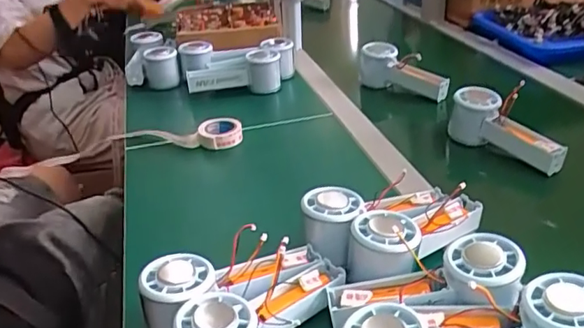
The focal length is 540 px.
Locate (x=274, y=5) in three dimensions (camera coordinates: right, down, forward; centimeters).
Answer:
(-3.3, -29.7, 101.2)

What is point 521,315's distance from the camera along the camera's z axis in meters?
0.380

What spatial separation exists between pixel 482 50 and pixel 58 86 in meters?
0.983

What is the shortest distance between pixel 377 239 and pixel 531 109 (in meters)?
0.695

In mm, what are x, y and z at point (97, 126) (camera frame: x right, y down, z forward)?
(-470, -90, 1307)

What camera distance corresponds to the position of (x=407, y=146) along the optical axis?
92.9 cm

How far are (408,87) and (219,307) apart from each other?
57.8 centimetres

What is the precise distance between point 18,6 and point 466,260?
109.0 cm

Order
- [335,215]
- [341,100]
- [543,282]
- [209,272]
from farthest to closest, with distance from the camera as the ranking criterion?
1. [341,100]
2. [335,215]
3. [209,272]
4. [543,282]

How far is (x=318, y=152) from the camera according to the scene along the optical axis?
0.725m

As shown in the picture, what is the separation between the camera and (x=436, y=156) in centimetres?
93.1

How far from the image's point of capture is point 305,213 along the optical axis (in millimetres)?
481

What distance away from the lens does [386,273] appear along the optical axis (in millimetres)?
436

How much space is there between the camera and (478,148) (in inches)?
26.75

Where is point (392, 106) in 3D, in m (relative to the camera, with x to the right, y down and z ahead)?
(0.162, -0.093, 0.877)

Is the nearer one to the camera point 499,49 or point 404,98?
point 404,98

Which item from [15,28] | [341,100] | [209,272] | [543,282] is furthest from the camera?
[15,28]

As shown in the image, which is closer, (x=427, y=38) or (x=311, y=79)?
(x=311, y=79)

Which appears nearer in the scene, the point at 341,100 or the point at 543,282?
the point at 543,282

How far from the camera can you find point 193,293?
1.315 ft

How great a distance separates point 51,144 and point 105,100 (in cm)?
18.1

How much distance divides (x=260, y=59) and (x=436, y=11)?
0.488 metres

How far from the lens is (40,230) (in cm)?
61.4
